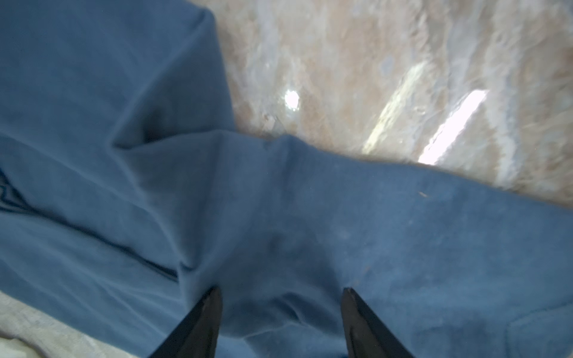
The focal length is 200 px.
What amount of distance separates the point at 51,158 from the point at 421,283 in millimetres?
197

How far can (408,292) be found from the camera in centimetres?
10.2

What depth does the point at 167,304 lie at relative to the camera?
0.129 metres

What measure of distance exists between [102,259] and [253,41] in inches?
5.58

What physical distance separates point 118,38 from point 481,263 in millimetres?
177

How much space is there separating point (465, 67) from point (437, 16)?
0.019 m

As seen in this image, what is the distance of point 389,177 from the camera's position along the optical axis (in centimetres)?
8.4

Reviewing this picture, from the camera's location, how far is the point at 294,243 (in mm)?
101

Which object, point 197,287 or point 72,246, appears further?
point 72,246

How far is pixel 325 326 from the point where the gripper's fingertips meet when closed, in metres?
0.042

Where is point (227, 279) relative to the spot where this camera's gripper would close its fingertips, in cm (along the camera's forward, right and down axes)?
(0.8, -2.9, -0.3)

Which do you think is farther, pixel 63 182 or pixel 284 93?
pixel 63 182

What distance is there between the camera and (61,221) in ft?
0.385

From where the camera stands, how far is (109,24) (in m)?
0.079

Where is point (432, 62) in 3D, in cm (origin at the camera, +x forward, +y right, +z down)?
(7.2, 5.4, -4.0)

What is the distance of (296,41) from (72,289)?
0.205 meters

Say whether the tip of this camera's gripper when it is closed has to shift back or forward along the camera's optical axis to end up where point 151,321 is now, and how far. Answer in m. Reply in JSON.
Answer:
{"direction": "forward", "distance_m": 0.044}

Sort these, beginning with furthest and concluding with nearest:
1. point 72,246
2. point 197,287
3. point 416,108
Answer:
point 72,246 → point 197,287 → point 416,108

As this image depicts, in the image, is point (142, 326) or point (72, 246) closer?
point (72, 246)

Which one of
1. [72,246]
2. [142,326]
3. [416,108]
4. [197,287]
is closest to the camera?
[416,108]

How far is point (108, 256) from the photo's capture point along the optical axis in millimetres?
119

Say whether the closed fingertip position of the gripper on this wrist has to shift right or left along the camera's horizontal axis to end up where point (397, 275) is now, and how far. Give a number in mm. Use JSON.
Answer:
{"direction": "right", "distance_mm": 57}

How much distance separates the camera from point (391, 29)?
70 mm

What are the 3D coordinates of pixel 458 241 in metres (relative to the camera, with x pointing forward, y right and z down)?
(0.087, 0.077, 0.025)

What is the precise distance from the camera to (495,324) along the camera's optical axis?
101 millimetres

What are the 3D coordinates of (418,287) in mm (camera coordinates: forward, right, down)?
(99, 67, 49)

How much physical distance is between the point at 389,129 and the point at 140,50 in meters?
0.105
